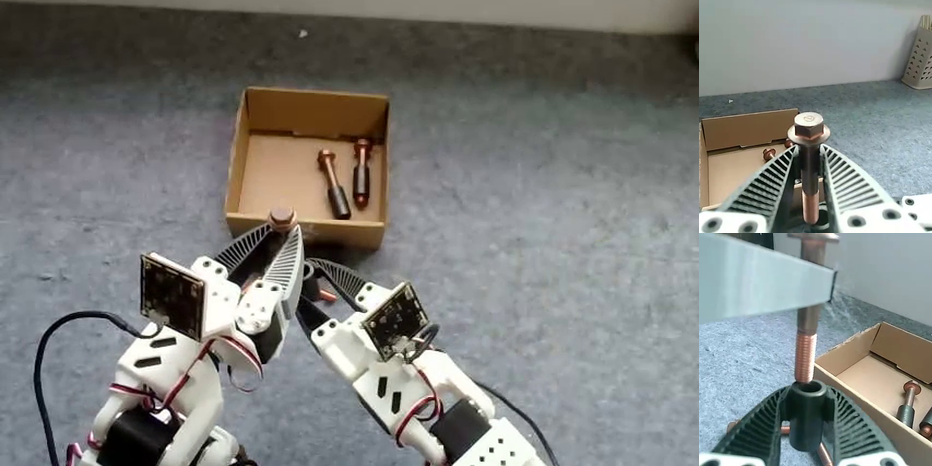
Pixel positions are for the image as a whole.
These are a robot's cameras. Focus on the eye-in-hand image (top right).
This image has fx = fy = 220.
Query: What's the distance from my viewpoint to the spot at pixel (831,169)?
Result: That's 103 millimetres.
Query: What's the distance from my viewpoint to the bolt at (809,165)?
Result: That's 119 millimetres.
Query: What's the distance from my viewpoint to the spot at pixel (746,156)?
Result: That's 338 millimetres.
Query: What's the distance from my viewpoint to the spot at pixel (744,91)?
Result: That's 496 millimetres.
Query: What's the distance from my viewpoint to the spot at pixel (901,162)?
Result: That's 376 millimetres.
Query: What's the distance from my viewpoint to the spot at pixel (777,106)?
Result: That's 465 millimetres.
